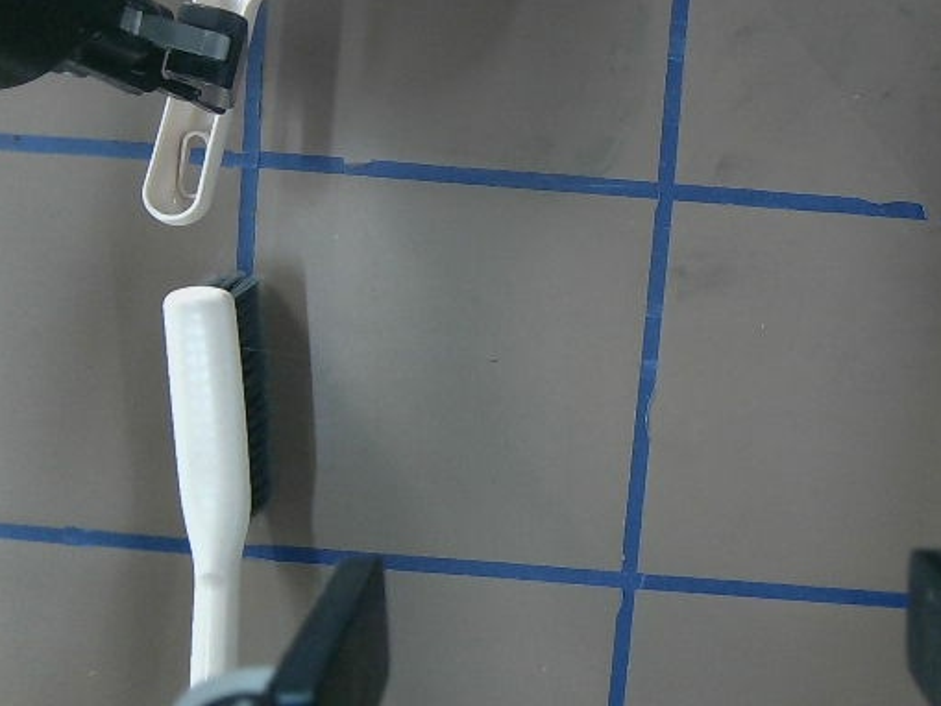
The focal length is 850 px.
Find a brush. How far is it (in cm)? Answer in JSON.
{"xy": [211, 322], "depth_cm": 45.3}
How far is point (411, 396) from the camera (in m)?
0.51
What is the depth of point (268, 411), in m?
0.51
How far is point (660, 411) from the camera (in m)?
0.51
